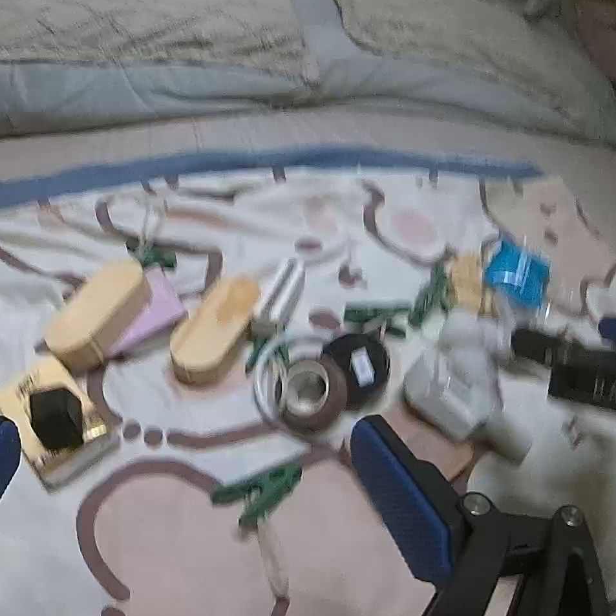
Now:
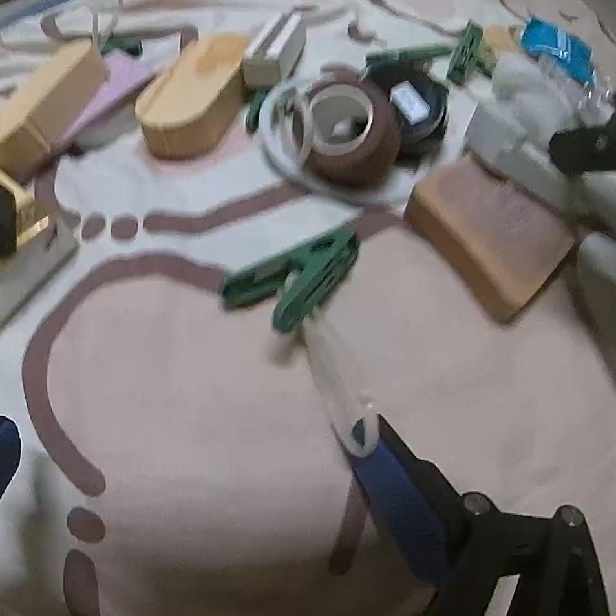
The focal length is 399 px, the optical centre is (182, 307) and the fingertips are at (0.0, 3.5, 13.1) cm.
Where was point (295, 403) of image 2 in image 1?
[248, 563]
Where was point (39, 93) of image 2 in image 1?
[100, 316]
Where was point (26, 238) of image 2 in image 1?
[89, 437]
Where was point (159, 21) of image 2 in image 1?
[193, 237]
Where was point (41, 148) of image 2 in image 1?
[97, 356]
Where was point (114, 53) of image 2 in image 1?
[155, 268]
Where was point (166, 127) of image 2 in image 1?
[190, 368]
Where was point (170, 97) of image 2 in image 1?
[196, 340]
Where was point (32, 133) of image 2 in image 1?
[93, 347]
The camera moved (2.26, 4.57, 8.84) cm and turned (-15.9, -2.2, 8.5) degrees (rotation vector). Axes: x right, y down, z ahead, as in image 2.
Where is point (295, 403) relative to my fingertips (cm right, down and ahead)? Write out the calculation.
Same point in image 1: (248, 563)
Lens distortion: too large to triangulate
Depth ≈ 11.6 cm
Right of the camera ≈ 3.5 cm
Down from the camera ≈ 2.9 cm
From the fingertips = (right, down, depth) - fingertips = (3.5, 2.9, 11.6) - (0.0, 3.5, 13.1) = (3.5, -0.6, -1.5) cm
Between the fingers? maybe
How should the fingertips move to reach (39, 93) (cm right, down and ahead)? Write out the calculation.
Same point in image 1: (100, 316)
Lens distortion: too large to triangulate
Depth ≈ 17.0 cm
Right of the camera ≈ -7.1 cm
Down from the camera ≈ -10.7 cm
From the fingertips = (right, down, depth) - fingertips = (-7.1, -10.7, 17.0) - (0.0, 3.5, 13.1) = (-7.1, -14.2, 3.9) cm
Between the fingers? no
